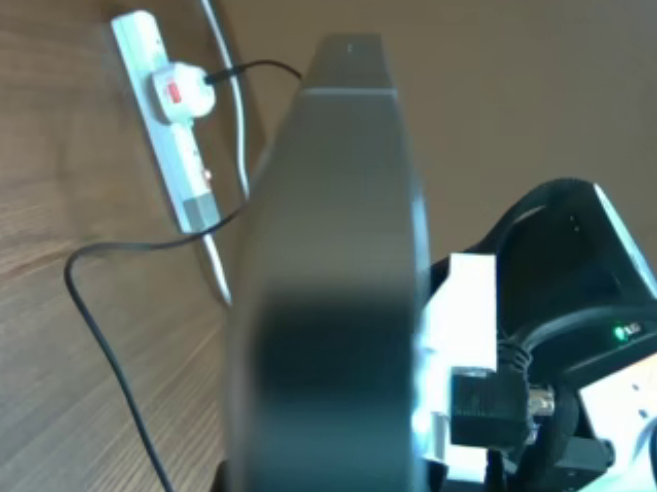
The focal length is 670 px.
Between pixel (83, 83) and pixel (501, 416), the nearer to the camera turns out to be pixel (501, 416).
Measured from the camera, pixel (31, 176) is 425 millimetres away.
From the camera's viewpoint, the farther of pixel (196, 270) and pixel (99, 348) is pixel (196, 270).
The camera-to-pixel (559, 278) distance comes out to 213 millimetres.
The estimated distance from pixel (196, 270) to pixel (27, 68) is 240 millimetres.
